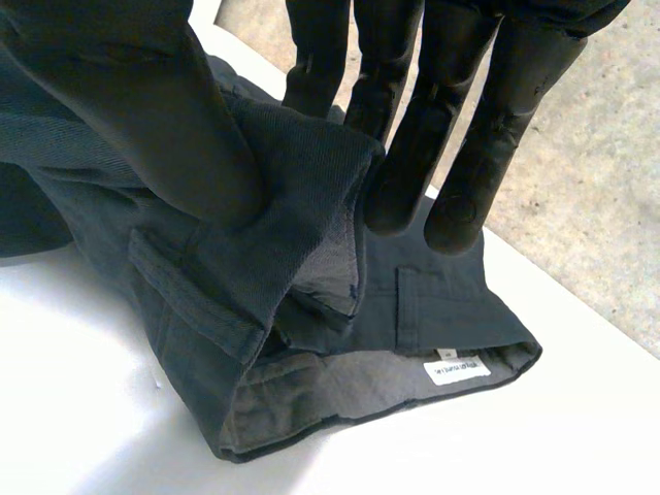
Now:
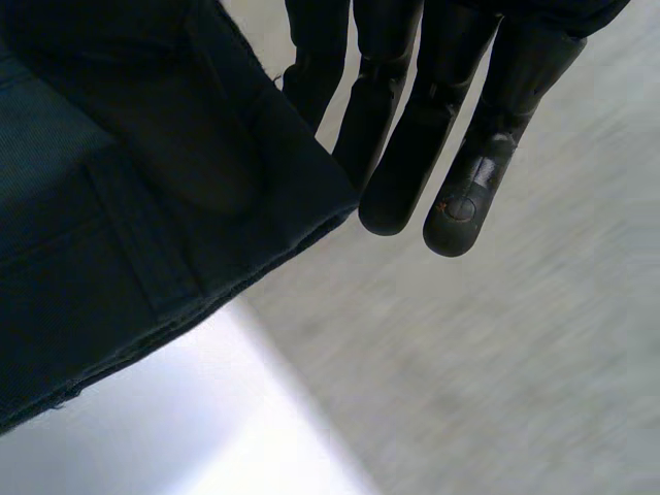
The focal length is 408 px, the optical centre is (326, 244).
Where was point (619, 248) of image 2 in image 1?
out of view
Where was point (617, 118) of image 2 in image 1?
out of view
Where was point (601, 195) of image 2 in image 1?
out of view
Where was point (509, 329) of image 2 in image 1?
out of view
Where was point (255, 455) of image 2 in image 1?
[530, 298]
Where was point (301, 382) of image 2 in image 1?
[531, 258]
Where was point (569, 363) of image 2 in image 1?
out of view
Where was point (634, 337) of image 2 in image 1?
out of view
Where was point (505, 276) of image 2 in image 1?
out of view
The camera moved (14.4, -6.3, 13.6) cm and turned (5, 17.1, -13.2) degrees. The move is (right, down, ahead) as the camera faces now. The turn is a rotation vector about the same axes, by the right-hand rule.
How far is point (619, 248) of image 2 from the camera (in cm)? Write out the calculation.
In image 1: out of view, so can't triangulate
Depth by eye: about 47.2 cm
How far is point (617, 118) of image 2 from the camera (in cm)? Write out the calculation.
In image 1: out of view, so can't triangulate
Depth by eye: about 47.2 cm
